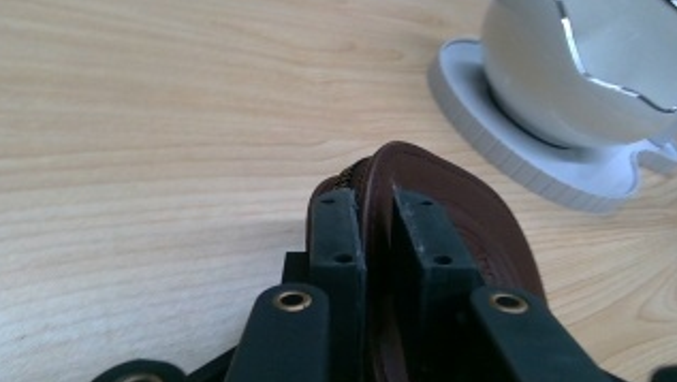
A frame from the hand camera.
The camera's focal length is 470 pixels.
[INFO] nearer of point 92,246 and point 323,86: Point 92,246.
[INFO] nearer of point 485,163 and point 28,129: Point 28,129.
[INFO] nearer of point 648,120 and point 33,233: Point 33,233.
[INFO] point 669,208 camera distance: 0.36m.
